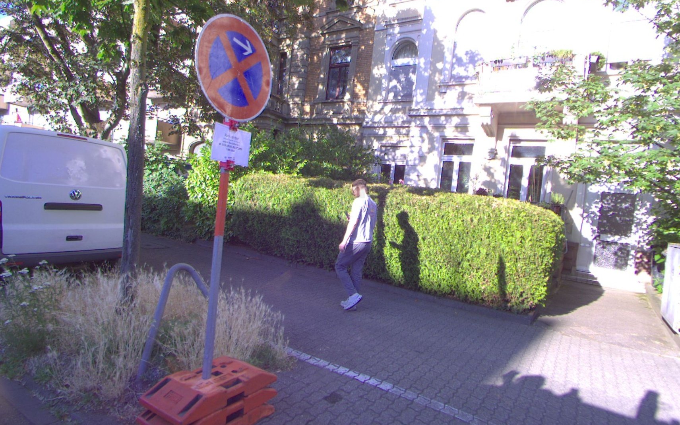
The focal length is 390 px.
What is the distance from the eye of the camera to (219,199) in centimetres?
906

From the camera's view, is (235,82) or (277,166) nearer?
(235,82)

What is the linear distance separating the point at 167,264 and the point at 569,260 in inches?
390

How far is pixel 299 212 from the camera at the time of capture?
25.2 ft

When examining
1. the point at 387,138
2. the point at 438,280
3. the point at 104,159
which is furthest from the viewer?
the point at 387,138

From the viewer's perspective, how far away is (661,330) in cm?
604

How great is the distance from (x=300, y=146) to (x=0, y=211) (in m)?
7.20

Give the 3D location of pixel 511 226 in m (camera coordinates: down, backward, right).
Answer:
(0.19, -5.54, 2.47)

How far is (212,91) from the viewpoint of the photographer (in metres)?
2.23

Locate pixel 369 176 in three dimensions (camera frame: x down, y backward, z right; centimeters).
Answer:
(-120, -1370, 105)

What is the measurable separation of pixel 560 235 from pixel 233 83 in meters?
5.57

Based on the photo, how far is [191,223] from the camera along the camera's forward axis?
35.3 feet

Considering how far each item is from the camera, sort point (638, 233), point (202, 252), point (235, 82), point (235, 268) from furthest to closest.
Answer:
point (638, 233), point (202, 252), point (235, 268), point (235, 82)

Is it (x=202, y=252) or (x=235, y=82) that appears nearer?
(x=235, y=82)

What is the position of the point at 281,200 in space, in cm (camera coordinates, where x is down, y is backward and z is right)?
(-22, -797, -116)

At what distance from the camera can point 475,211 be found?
231 inches

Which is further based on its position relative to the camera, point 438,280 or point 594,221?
point 594,221

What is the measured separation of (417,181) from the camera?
43.0 feet

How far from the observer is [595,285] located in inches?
388

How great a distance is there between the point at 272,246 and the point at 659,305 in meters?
7.68

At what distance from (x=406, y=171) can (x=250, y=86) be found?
11.2 meters

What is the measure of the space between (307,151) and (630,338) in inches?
339

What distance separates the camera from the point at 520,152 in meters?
16.2
